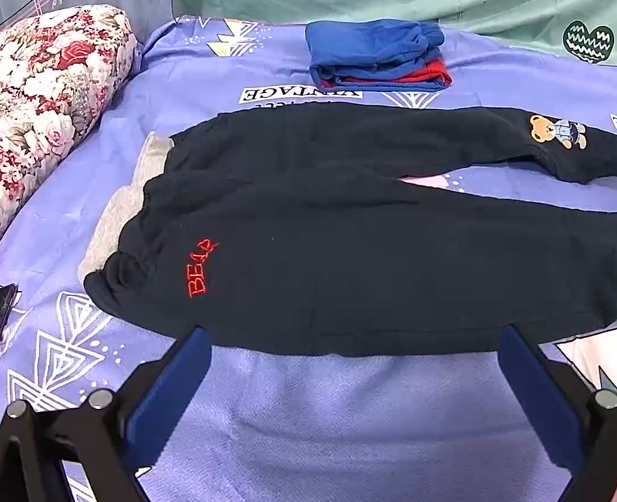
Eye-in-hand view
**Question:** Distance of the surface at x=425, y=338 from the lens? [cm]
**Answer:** 22.8 centimetres.

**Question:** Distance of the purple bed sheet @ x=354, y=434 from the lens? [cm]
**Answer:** 19.2 centimetres.

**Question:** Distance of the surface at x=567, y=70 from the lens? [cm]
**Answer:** 44.5 centimetres.

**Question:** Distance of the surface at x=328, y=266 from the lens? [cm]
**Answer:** 26.8 centimetres.

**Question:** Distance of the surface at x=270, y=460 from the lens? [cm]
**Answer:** 17.9 centimetres.

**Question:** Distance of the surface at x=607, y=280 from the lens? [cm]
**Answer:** 22.5 centimetres.

